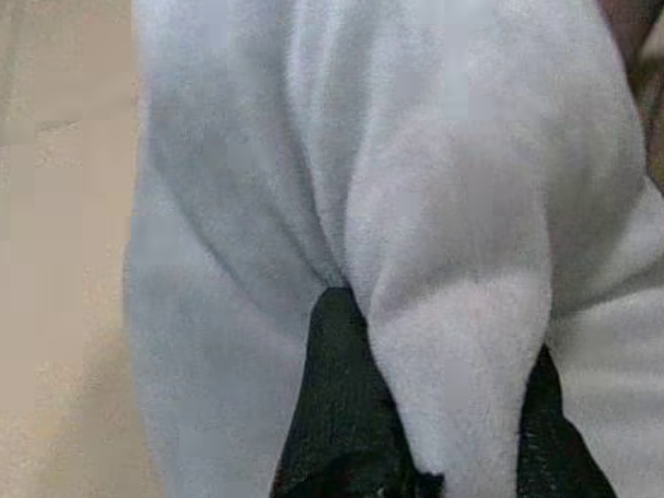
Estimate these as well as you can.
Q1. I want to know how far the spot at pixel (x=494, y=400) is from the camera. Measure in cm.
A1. From where the picture was taken, the spot at pixel (x=494, y=400) is about 5.8 cm away.

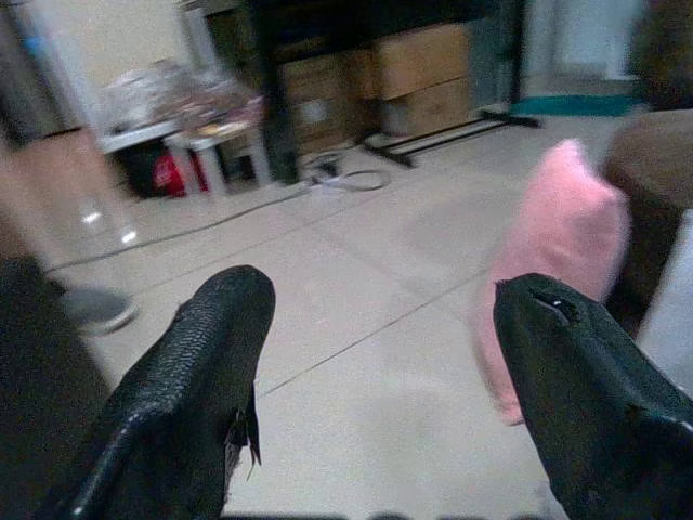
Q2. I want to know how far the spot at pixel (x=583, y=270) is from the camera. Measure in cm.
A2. From where the picture was taken, the spot at pixel (x=583, y=270) is about 55.5 cm away.

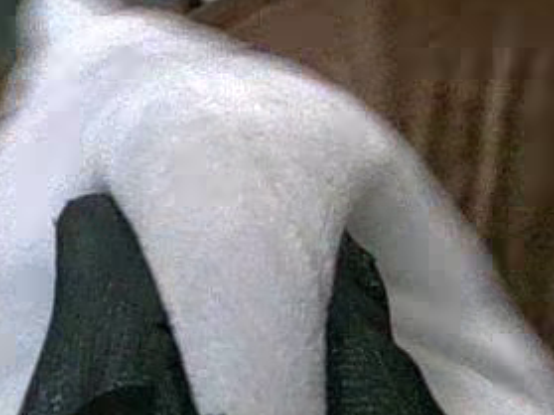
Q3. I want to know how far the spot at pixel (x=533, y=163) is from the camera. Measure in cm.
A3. From where the picture was taken, the spot at pixel (x=533, y=163) is about 66.2 cm away.

